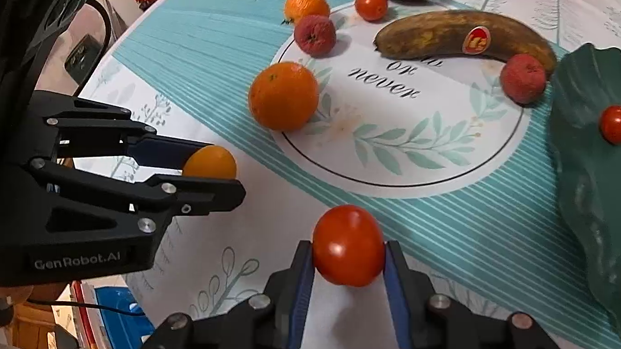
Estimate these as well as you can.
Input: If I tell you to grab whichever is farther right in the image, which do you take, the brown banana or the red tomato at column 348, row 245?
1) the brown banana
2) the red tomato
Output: 1)
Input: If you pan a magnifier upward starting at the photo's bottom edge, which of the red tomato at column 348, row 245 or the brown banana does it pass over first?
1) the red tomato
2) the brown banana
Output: 1)
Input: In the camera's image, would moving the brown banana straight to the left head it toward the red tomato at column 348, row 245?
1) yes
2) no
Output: 1)
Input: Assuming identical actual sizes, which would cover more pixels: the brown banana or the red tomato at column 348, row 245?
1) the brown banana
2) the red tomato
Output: 2)
